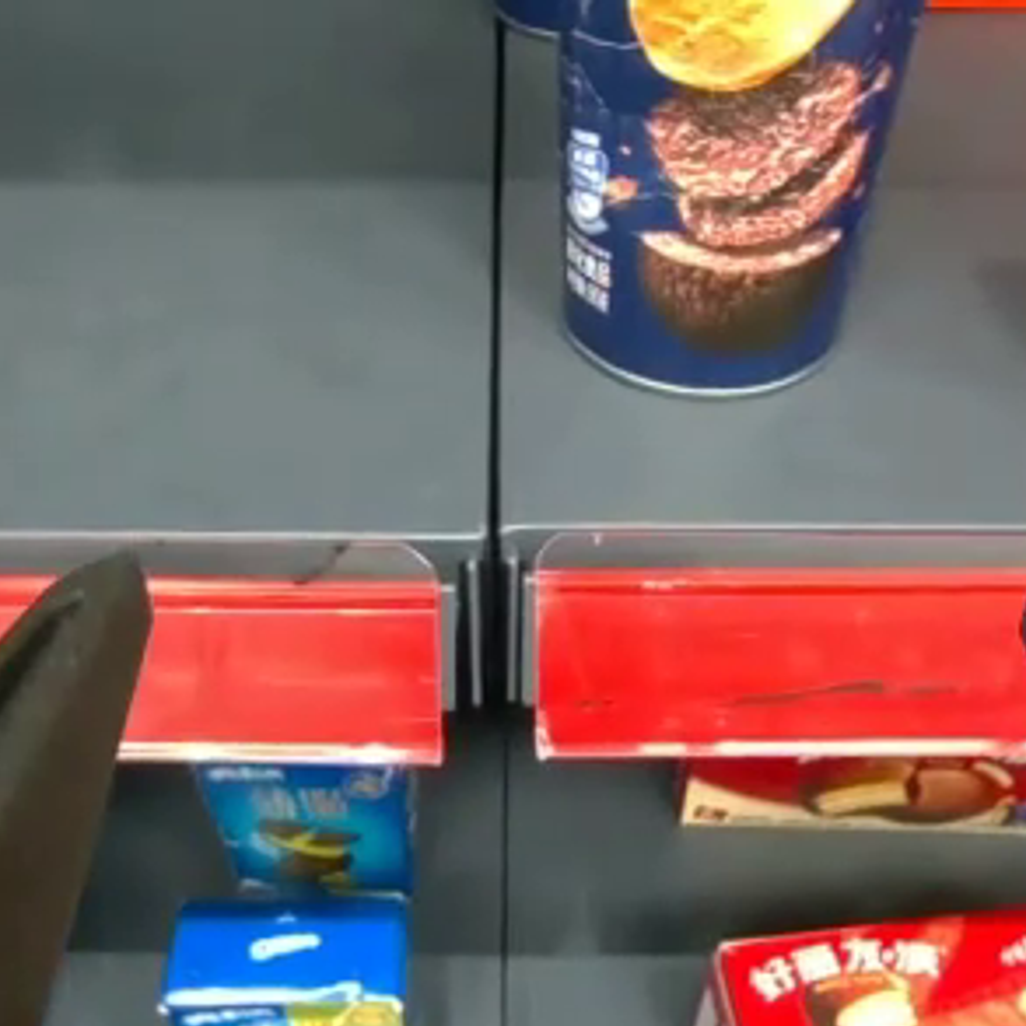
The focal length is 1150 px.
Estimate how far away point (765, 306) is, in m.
0.236
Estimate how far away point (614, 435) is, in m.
0.247
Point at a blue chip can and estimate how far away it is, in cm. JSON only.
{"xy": [723, 127], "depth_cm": 20.7}
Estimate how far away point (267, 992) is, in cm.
43.5
